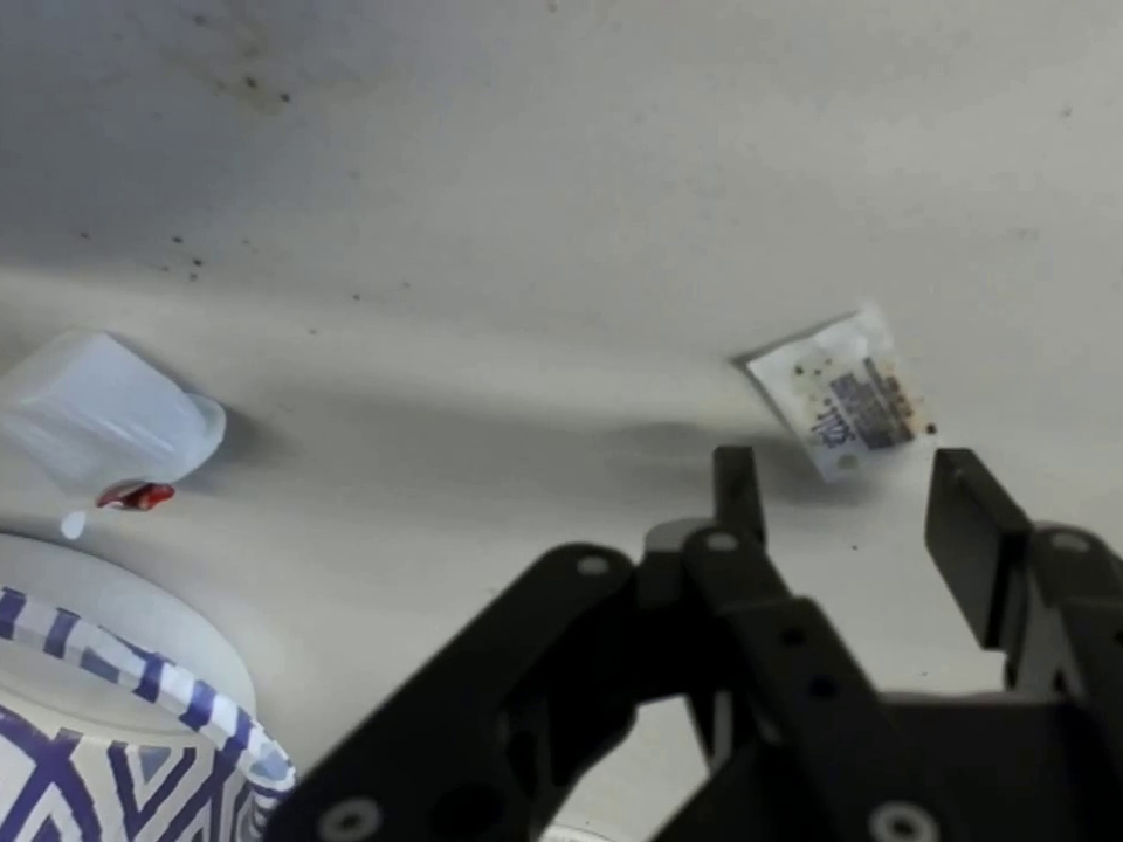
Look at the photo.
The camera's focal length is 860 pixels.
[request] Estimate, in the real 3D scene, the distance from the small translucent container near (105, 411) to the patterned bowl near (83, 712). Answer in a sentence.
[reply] Going straight from the small translucent container to the patterned bowl covers 165 millimeters.
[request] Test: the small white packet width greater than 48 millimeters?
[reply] No.
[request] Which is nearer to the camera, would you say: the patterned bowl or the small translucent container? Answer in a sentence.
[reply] Of the patterned bowl and the small translucent container, the lower depth value goes to the small translucent container.
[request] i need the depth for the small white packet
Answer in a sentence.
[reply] The distance between the lens and the small white packet is 170 millimeters.
